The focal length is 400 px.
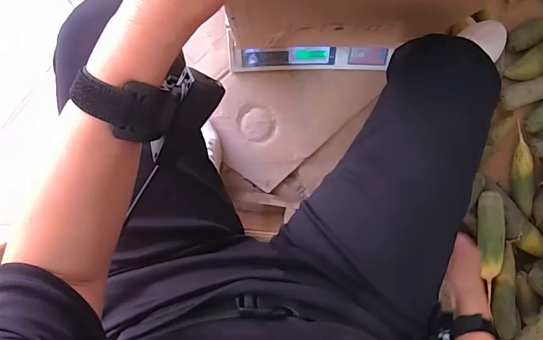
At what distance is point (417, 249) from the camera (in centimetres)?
36.2

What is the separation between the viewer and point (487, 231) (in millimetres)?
720

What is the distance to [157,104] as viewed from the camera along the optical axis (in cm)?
24.0

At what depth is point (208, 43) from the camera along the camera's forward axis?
0.78m

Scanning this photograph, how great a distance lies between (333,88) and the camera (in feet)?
2.67

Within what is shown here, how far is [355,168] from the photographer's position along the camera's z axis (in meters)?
0.41

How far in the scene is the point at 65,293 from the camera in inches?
8.69

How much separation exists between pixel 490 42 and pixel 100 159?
2.378 ft

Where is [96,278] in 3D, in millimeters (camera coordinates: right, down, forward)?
(-122, 73, 253)

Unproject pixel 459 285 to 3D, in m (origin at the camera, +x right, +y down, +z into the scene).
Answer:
(0.252, 0.149, 0.479)

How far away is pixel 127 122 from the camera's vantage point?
22.4cm

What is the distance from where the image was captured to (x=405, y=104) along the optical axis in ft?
1.29

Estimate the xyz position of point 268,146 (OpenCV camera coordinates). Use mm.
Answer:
(-7, -46, 793)
